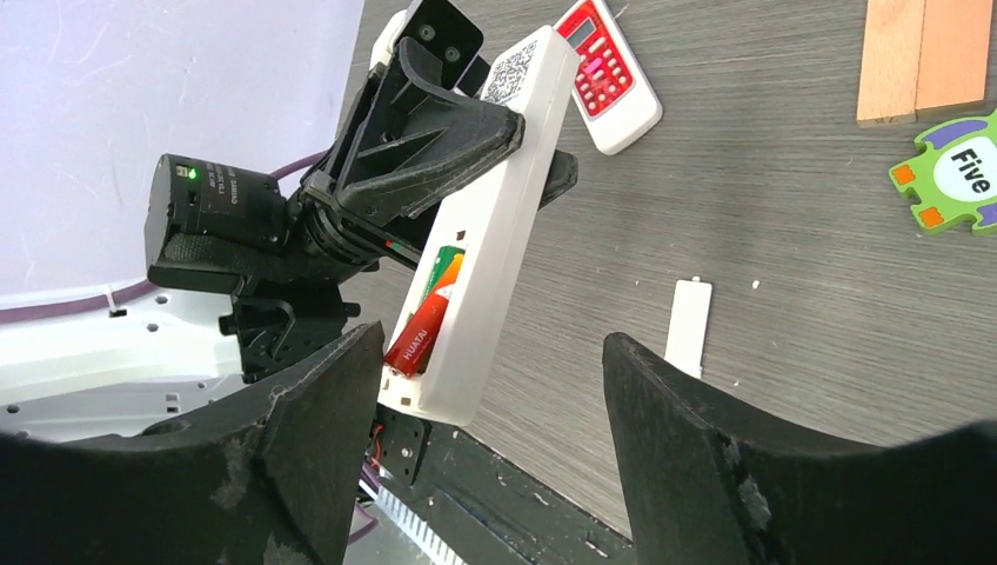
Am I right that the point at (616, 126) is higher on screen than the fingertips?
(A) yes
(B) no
(A) yes
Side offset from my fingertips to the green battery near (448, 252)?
left 0.6 in
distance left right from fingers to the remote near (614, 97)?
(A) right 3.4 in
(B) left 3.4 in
(A) right 3.4 in
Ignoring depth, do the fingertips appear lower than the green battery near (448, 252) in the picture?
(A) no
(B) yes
(B) yes
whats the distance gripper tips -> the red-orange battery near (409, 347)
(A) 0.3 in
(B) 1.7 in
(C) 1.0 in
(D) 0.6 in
(C) 1.0 in
